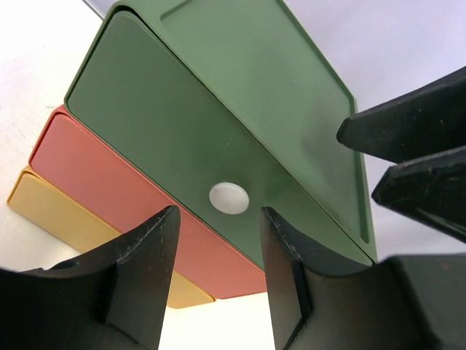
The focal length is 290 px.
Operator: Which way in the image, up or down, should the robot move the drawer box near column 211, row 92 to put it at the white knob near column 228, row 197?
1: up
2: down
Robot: 2
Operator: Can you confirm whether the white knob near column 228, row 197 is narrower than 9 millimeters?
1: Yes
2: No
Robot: 2
